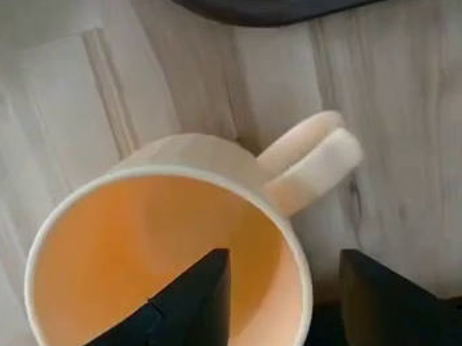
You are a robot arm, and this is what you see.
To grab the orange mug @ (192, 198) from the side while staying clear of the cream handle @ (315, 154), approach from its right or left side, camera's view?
Left
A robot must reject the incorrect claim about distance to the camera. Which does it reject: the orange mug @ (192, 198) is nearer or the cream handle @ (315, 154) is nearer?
The orange mug is nearer
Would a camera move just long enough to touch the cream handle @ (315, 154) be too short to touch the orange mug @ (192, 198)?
Yes
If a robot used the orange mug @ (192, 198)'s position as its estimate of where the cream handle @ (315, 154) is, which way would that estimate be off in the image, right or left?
Left
